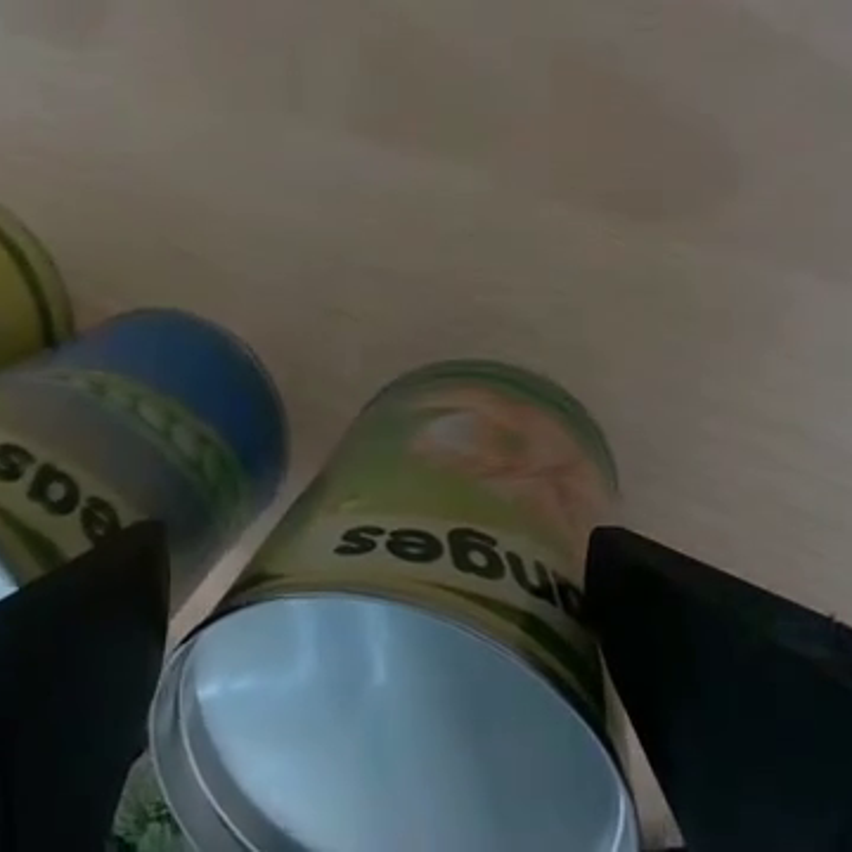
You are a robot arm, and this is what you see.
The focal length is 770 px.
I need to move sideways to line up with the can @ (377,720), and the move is 0.4 centimeters left.
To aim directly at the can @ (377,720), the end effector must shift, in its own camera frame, down.
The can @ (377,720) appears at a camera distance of 9.5 centimeters.
